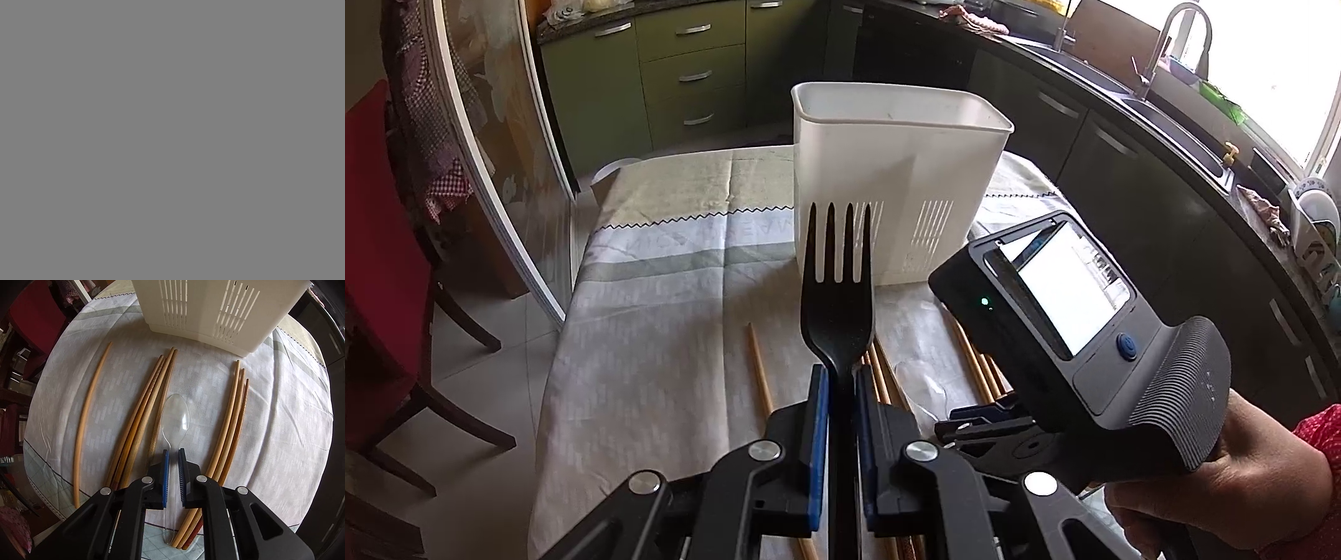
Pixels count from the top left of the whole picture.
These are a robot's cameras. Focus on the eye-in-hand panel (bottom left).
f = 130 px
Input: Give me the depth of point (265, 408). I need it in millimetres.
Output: Roughly 127 millimetres.
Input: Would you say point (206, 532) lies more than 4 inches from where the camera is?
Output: No.
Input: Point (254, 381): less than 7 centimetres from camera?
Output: No.
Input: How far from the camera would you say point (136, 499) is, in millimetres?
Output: Roughly 62 millimetres.
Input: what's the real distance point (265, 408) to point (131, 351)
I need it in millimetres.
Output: Roughly 176 millimetres.
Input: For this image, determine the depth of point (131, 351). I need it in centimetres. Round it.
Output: Roughly 14 centimetres.
